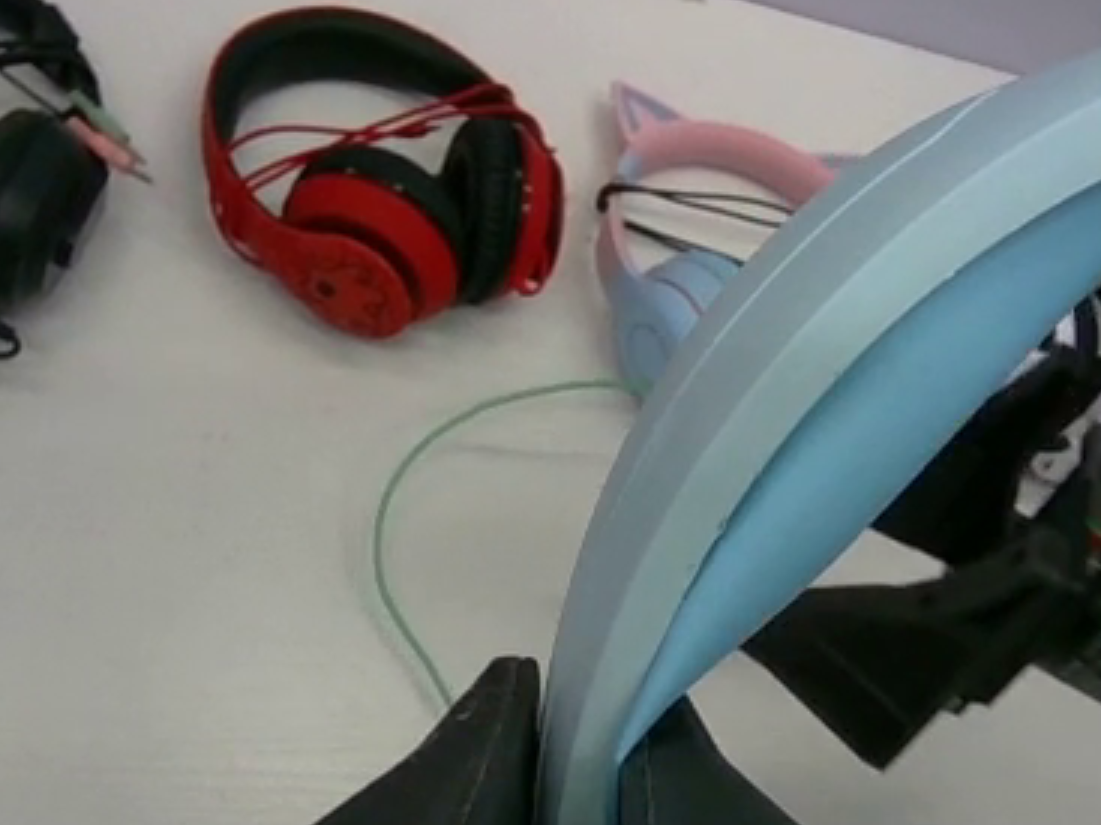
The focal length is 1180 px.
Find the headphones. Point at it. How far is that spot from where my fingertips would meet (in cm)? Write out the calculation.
Where the fingertips would meet: at (579, 684), depth ≈ 14.9 cm
Headphones: at (382, 241), depth ≈ 51.4 cm
Forward = object depth - fingertip depth = 51.4 - 14.9 = 36.5 cm
Right of the fingertips ≈ -10.1 cm
Down from the fingertips ≈ -15.4 cm
Straight-line distance = √(forward² + right² + down²) = √(36.5² + (-10.1)² + (-15.4)²) = 40.9 cm
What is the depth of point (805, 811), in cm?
58.7
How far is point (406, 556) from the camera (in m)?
0.55
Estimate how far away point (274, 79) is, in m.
0.59
